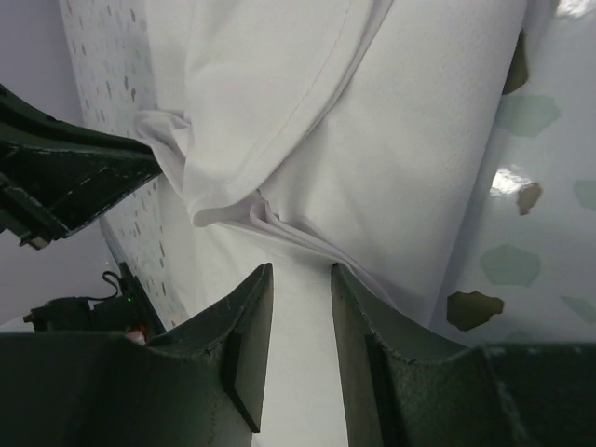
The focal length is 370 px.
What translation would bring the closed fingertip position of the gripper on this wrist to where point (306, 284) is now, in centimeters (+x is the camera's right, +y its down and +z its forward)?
(0.2, 0.7, 1.7)

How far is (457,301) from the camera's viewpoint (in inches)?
4.45

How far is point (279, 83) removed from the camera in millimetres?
139

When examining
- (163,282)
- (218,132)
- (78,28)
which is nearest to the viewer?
(218,132)

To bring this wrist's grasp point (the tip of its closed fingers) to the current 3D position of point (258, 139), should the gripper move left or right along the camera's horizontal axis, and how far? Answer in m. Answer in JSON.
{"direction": "left", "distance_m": 0.018}

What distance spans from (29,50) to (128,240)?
1.137ft

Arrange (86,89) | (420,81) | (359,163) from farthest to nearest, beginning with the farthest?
(86,89)
(359,163)
(420,81)

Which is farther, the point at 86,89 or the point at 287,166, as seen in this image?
the point at 86,89

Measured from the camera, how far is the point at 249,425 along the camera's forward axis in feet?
0.30

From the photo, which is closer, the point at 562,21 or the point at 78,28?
the point at 562,21

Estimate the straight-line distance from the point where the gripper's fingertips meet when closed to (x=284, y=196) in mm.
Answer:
35

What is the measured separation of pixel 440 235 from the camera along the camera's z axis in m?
0.11

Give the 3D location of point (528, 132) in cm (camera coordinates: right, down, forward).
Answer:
(5.3, -2.3, 8.5)

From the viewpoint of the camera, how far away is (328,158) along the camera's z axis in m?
0.14

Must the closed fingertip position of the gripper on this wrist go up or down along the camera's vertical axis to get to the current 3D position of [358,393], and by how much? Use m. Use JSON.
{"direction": "down", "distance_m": 0.019}

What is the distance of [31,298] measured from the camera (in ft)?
2.52

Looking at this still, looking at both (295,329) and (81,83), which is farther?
(81,83)

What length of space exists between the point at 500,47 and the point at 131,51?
32.6 centimetres

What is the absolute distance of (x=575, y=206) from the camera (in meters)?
0.08

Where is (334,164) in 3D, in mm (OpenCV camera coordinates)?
(11, -24, 134)

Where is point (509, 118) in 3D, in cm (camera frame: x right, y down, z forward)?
(4.9, -2.7, 8.8)

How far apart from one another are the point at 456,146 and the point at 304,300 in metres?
0.10

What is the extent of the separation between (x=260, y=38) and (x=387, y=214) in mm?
85

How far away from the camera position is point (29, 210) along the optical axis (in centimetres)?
24.1

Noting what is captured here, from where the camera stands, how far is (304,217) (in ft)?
0.51

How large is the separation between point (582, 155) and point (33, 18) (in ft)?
2.47

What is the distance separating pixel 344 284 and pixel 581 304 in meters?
0.06
